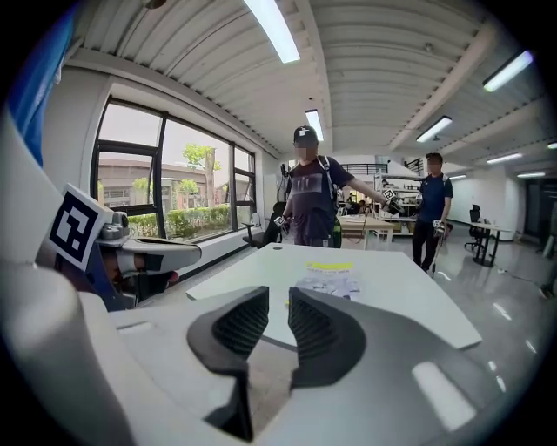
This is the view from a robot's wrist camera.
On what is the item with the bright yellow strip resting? It is resting on the white tabletop.
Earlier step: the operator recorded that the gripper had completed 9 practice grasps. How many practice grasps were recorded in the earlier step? 9 practice grasps
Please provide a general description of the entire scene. The image shows a bright indoor workspace with a white table in front of a gripper with dark, ridged jaws. A person wearing a dark cap stands behind the table, and another person stands farther to the right. Large windows on the left look out onto greenery and a building, while long lights illuminate the ceiling.
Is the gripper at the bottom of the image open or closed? It is open.
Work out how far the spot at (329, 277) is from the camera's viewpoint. approx. 0.42 m
